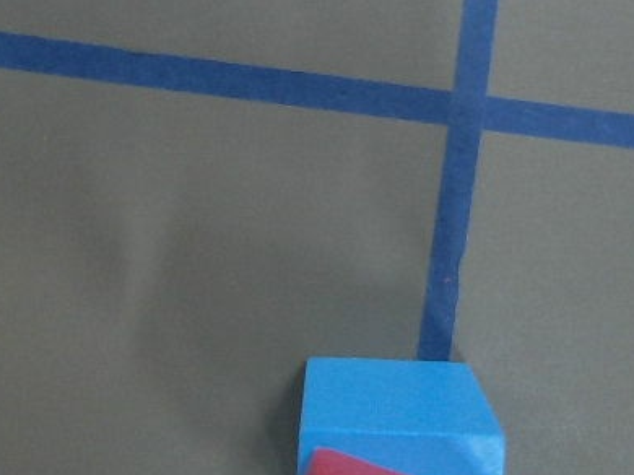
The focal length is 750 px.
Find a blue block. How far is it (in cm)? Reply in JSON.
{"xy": [418, 441], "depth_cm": 17.2}
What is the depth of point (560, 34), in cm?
21.9
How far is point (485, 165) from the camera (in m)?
0.221
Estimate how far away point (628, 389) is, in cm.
22.9
